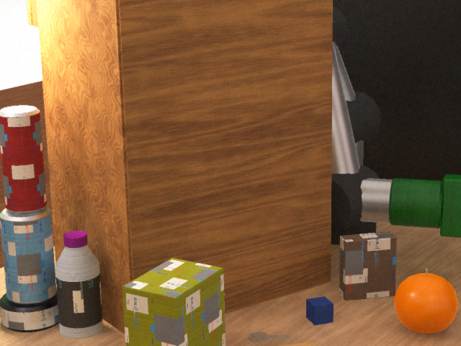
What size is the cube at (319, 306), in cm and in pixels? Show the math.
True size ~ 3.6 cm
Edges: (319, 297), (319, 324)
Apparent size = 324 - 297 = 27 px
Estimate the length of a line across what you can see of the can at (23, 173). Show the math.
True size ~ 13.8 cm
Edges: (18, 106), (26, 213)
Apparent size = sqrt((26 - 18)**2 + (213 - 106)**2) = 107 px
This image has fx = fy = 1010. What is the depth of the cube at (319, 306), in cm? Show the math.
Distance = focal length * true size / apparent size = 1010 * 3.6 / 27 = 134.7 cm
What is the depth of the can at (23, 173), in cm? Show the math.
Distance = focal length * true size / apparent size = 1010 * 13.8 / 107 = 130.3 cm
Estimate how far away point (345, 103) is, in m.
1.563
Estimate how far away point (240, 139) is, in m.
1.326
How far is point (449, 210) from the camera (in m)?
1.457
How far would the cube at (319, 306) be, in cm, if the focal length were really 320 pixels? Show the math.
Distance = focal length * true size / apparent size = 320 * 3.6 / 27 = 42.7 cm
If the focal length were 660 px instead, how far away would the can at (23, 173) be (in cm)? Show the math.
Distance = focal length * true size / apparent size = 660 * 13.8 / 107 = 85.1 cm
